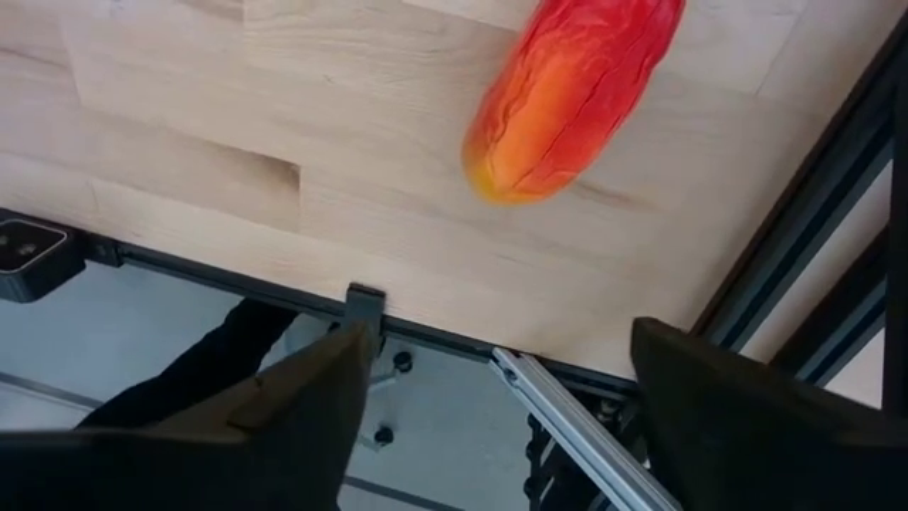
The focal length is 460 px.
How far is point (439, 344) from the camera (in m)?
0.322
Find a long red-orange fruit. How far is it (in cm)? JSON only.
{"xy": [562, 97], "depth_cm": 17.1}
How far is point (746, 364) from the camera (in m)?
0.079
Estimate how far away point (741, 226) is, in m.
0.245
